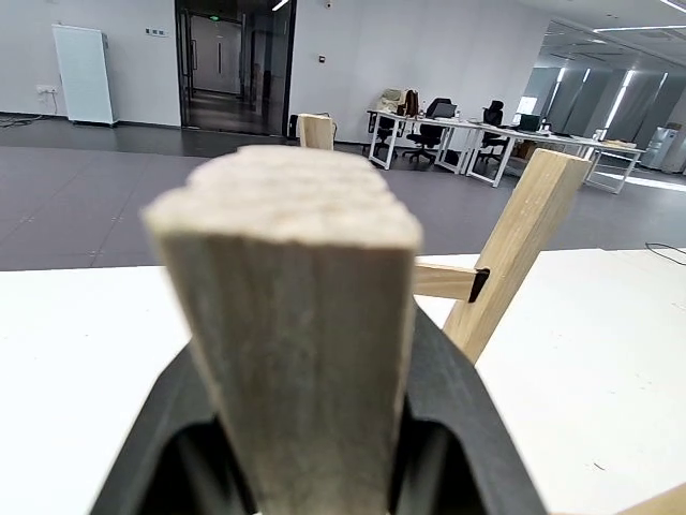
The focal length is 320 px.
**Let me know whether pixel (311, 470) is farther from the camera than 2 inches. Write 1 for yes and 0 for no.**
1

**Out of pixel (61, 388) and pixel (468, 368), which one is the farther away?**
Pixel (61, 388).

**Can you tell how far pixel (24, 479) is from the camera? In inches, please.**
~8.0 inches.

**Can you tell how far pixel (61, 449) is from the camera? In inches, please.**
~8.9 inches.

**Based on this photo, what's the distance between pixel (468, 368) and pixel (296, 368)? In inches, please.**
~1.3 inches.

